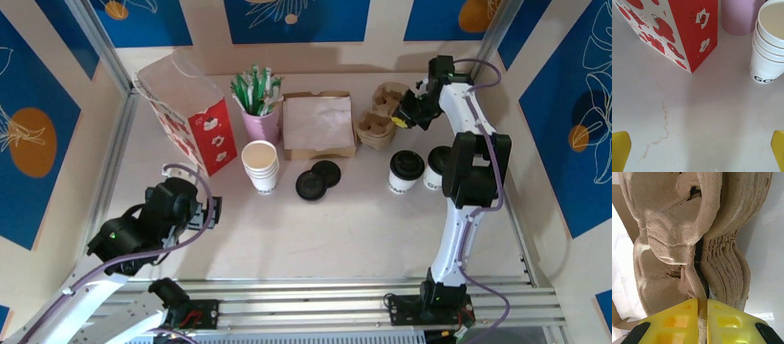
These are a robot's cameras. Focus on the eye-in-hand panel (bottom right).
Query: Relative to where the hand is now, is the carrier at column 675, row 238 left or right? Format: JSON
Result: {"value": "left"}
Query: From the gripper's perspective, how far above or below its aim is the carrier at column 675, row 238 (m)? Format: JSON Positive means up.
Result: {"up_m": 0.039}
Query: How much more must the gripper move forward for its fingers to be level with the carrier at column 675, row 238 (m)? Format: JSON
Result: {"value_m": 0.017}
